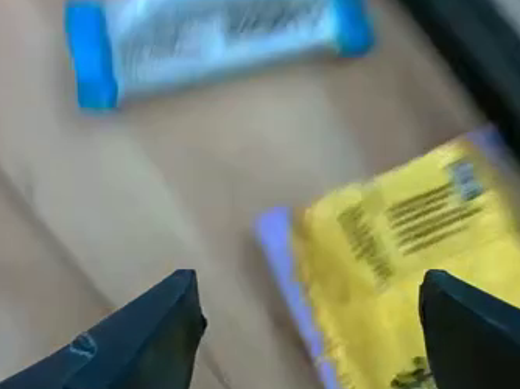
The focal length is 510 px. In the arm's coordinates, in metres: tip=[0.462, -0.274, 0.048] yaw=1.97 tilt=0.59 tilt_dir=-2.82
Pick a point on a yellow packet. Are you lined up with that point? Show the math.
Yellow packet: at (380, 307)
Spot straight below the gripper: (302, 302)
Error right in the picture ~ 0.022 m
Error up in the picture ~ -0.002 m
Picture right, in the arm's axes = (cos(yaw), sin(yaw)) = (cos(1.97), sin(1.97)) = (-0.389, 0.921)
Picture up, in the arm's axes = (-sin(yaw), cos(yaw)) = (-0.921, -0.389)
Move = error right * picture right + error up * picture up = 0.022 * (-0.389, 0.921) + (-0.002) * (-0.921, -0.389) = (-0.007, 0.021) m
Target = tip + move = (0.462, -0.274) + (-0.007, 0.021) = (0.455, -0.253) m
Distance to move = sqrt((-0.007)**2 + 0.021**2) = 0.022 m
Lined up (within 0.02 m)? 0.022 >= 0.02, so no
